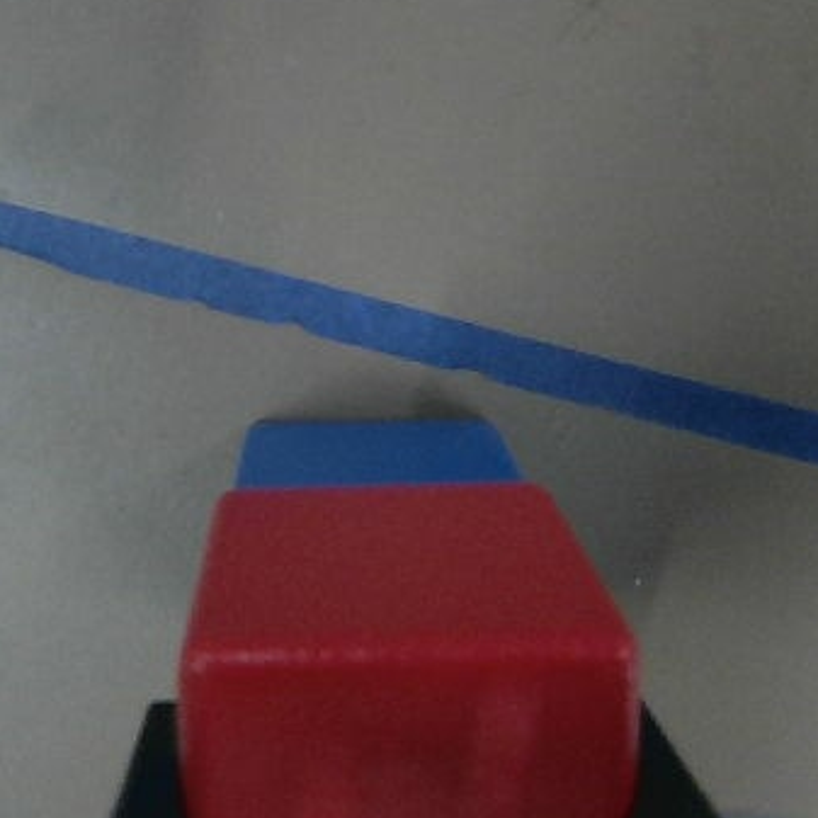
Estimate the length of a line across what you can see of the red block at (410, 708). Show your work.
Physical span ≈ 4.9 cm
Opposite edges: (180, 708), (637, 708)
Span in pixels = 637 − 180 = 457 px
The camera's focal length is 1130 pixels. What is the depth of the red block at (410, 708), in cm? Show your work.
Distance = focal length × physical span / span in pixels = 1130 × 4.9 / 457 = 12.1 cm
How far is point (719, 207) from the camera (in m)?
0.207
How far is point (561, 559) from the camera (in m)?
0.139
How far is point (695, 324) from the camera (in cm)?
21.2
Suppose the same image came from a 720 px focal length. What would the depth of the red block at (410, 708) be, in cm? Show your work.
Distance = focal length × physical span / span in pixels = 720 × 4.9 / 457 = 7.7 cm
